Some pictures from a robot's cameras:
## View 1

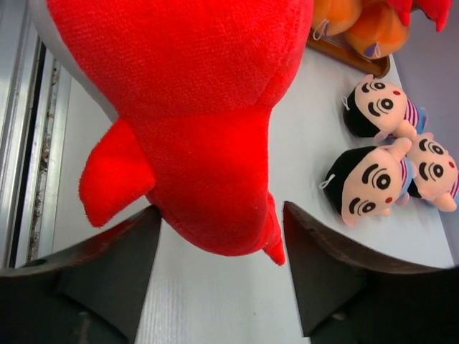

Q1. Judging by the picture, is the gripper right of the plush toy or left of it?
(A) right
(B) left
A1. (B) left

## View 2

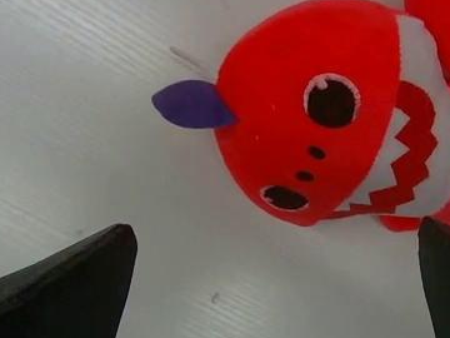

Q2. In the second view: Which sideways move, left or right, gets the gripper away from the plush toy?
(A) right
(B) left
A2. (B) left

